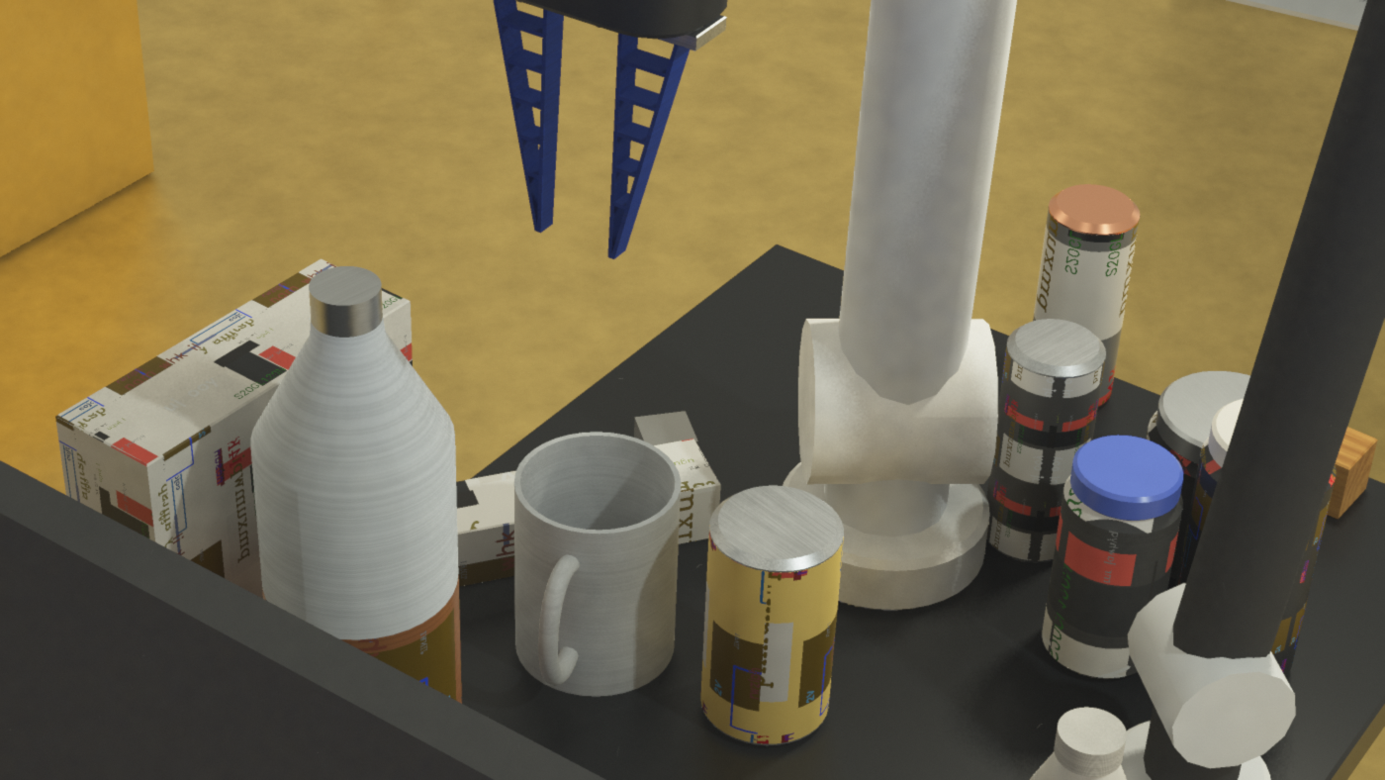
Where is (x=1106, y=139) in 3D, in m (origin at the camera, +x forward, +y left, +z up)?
(3.031, -0.498, 0.302)

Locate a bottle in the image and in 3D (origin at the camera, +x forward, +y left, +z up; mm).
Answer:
(361,490), at (1057, 139, -42)

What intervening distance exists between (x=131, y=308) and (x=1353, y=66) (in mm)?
1864

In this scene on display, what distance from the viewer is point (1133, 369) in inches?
103.73

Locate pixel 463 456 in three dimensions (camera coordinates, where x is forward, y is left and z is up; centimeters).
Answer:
(247.1, 22.5, -6.5)

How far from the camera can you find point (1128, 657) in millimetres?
1316

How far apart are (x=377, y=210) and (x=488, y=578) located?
59.65 inches

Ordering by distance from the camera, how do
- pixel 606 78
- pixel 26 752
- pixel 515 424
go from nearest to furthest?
pixel 26 752 < pixel 515 424 < pixel 606 78

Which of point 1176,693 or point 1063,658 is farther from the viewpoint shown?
point 1063,658

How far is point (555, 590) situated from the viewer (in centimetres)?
123.6

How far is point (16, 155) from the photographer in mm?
2692

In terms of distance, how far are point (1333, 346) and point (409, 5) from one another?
2331 millimetres

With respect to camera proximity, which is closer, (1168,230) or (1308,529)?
(1308,529)

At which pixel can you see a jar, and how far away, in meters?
(1111, 551), 1.274 meters

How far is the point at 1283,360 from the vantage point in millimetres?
1074

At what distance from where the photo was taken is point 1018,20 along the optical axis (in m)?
3.278

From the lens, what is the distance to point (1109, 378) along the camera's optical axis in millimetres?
1518

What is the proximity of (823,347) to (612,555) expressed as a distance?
16.4cm

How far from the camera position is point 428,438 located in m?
1.074
